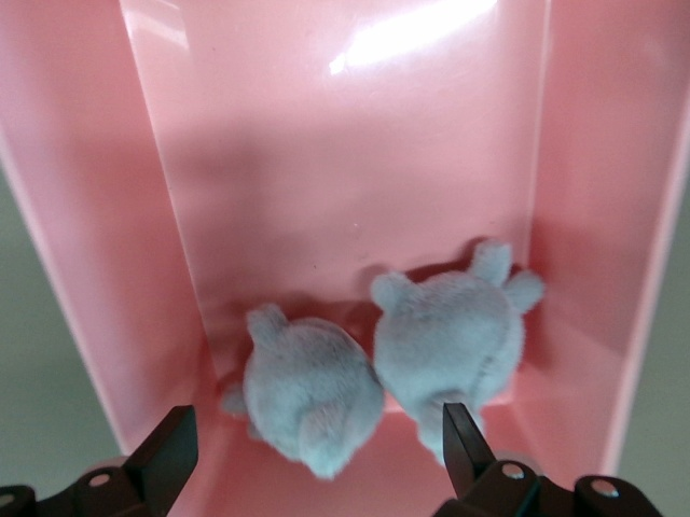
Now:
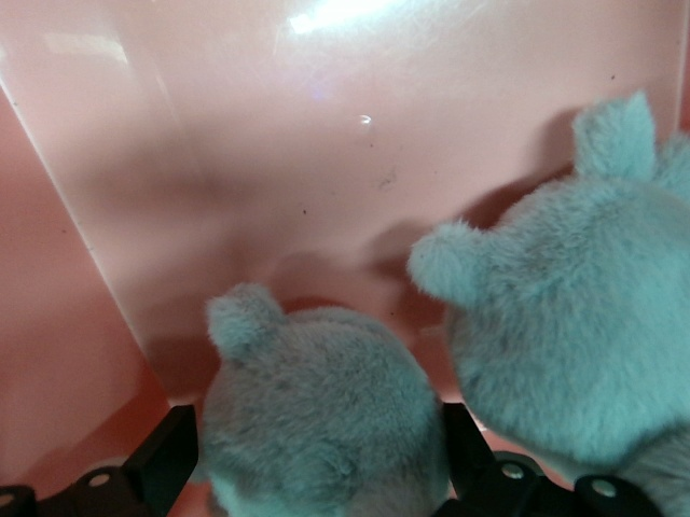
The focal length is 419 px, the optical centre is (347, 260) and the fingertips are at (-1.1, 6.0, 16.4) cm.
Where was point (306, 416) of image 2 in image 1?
[290, 372]
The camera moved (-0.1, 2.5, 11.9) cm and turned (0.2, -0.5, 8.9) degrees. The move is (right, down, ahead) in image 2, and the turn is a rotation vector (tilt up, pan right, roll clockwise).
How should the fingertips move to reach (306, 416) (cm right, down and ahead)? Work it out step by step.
In image 1: (290, 372)
Lens distortion: small
Corrected for the turn = (290, 372) rotated by (-0.2, 0.5, -8.9) degrees = (312, 381)
Disparity in y = 381 - 416 = -35 px
Pixels from centre = 381 - 260 = 121 px
Depth = (focal length * move down - pixels from centre * move ahead) / disparity = (419 * 2.5 - 121 * 11.9) / (-35) = (1047.5 - 1439.9) / (-35) = -392.4 / (-35) = 11.2 cm
Right of the camera = (x - centre x) * depth / focal length = (306 - 347) * 11.2 / 419 = -1.1 cm
Down from the camera = (y - centre y) * depth / focal length = (416 - 260) * 11.2 / 419 = 4.2 cm
From the fingertips = (right, down, depth) - fingertips = (-1.1, 4.2, 11.2) - (-1.1, 6.0, 16.4) = (0.0, -1.8, -5.2) cm
Between the fingers? no
